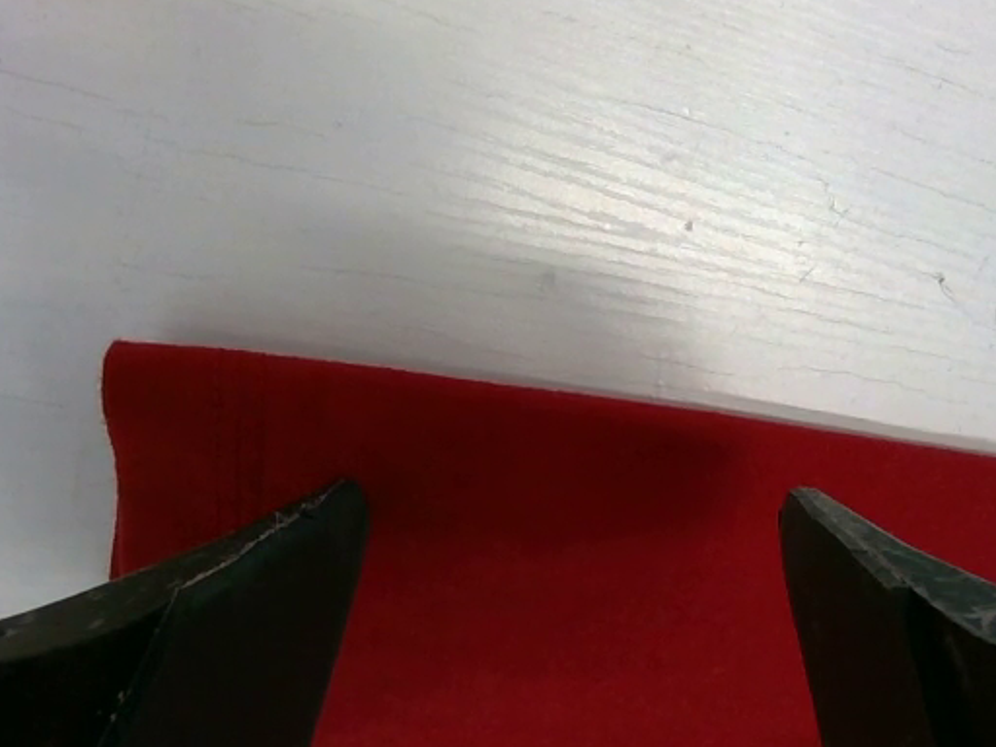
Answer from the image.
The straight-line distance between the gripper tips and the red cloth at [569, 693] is 6 centimeters.
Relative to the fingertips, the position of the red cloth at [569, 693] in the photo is lower.
